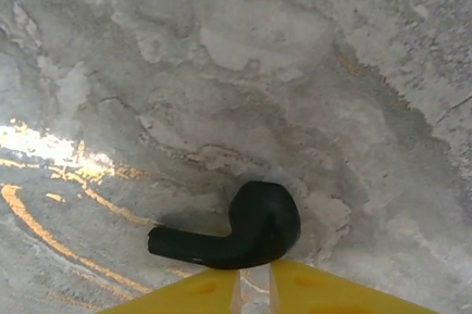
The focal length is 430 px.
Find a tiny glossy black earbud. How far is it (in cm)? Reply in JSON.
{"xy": [264, 217], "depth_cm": 8.8}
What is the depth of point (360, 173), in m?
0.094
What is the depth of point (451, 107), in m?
0.090
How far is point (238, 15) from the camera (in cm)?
7.8
